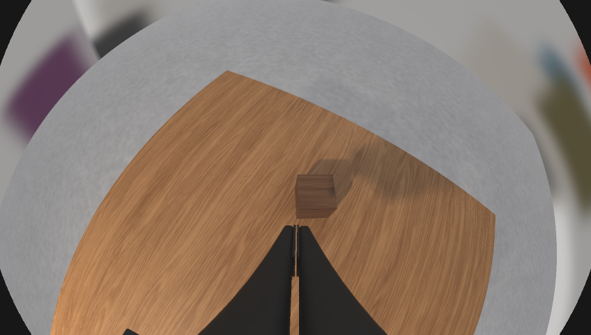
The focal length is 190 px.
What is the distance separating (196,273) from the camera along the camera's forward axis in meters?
0.175

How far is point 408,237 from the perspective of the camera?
213mm

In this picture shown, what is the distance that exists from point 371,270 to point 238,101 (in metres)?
0.311

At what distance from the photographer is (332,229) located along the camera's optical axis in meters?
0.214

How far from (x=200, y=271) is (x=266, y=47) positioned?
85.77 inches

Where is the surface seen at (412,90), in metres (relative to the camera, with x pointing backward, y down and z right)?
(-1.696, -0.818, 1.240)

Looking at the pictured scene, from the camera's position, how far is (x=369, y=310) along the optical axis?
0.552 ft

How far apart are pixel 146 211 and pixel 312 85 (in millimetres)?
1555

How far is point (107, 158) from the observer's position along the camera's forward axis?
1041mm

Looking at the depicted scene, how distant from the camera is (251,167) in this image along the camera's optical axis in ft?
0.798

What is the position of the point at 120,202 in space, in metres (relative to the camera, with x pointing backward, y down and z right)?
(-0.198, 0.050, -0.253)

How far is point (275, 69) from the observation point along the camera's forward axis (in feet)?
5.258

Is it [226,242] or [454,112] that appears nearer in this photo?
[226,242]

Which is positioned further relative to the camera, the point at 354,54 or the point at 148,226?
the point at 354,54

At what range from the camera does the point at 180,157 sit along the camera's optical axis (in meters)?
0.241

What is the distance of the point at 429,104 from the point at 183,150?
2182 millimetres

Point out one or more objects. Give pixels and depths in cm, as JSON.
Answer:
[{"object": "cube", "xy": [315, 196], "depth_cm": 19.2}]

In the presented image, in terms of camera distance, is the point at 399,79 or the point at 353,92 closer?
the point at 353,92
